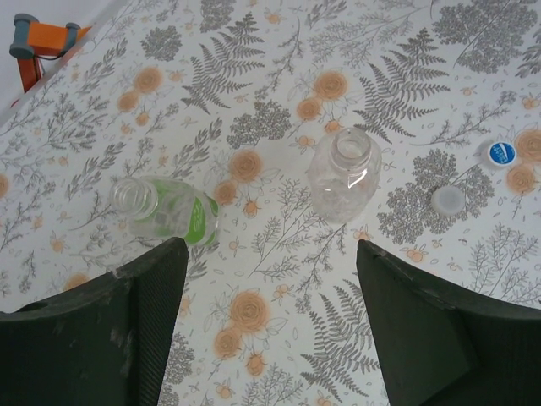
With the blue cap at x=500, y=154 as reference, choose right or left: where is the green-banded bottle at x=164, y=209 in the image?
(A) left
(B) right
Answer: (A) left
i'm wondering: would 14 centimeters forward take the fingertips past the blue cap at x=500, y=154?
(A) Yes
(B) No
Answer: (B) No
